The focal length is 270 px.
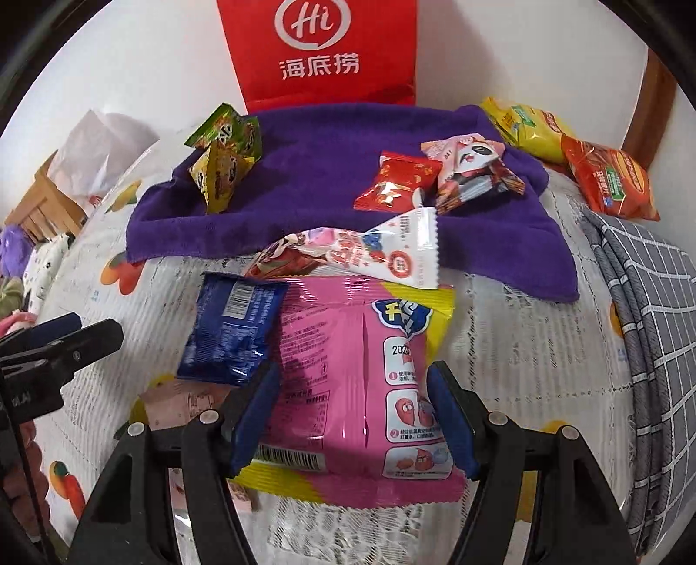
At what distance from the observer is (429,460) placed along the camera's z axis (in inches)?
3.35

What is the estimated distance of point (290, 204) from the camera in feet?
0.681

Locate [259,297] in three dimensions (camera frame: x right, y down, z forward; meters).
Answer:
(-0.049, 0.001, 0.133)

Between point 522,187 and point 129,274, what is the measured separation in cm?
34.2

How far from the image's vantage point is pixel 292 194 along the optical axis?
0.215 m

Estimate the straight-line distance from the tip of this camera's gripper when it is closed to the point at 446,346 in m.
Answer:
0.055

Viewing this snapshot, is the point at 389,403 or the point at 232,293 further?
the point at 232,293

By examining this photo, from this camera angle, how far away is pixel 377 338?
10.8cm

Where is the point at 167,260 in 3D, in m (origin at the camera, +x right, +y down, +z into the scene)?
(-0.160, -0.030, 0.189)

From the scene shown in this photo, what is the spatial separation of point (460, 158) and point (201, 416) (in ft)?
0.716

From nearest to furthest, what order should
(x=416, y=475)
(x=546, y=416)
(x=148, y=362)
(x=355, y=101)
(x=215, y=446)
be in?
1. (x=215, y=446)
2. (x=416, y=475)
3. (x=546, y=416)
4. (x=148, y=362)
5. (x=355, y=101)

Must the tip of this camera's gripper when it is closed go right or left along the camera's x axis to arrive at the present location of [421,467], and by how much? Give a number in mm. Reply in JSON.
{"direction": "right", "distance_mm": 25}

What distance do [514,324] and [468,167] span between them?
0.367 feet

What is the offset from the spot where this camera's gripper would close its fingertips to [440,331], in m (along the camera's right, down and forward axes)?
(0.043, -0.019, 0.001)

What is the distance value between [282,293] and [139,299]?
149 mm

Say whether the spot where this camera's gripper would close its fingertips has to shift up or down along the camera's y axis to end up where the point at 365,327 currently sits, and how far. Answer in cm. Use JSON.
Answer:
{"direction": "up", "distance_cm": 2.3}

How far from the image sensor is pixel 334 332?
0.115 metres

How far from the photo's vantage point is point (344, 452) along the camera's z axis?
8.7 centimetres

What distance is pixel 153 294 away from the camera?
0.175 metres

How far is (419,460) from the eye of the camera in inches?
3.35

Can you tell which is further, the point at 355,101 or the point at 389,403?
the point at 355,101

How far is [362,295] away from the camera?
0.425 ft

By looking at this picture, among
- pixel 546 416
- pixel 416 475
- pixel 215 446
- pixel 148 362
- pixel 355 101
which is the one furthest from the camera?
pixel 355 101

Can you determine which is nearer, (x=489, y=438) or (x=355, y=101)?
(x=489, y=438)

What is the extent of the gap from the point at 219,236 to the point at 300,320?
0.095 meters

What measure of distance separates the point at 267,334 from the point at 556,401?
6.78 inches

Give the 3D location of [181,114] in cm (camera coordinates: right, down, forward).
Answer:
(-34.5, -36.5, 36.0)
